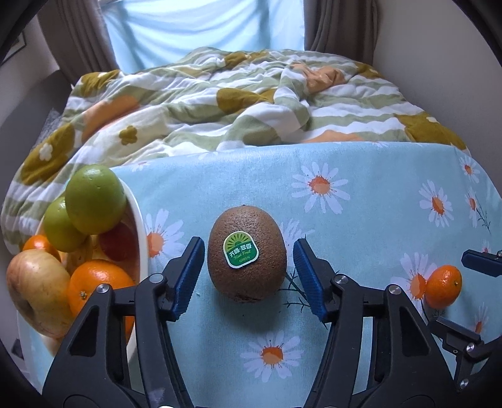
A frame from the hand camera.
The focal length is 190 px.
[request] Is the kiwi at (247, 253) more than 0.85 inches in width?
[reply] Yes.
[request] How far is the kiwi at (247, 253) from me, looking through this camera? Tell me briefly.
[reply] The kiwi at (247, 253) sits 10.1 centimeters from the camera.
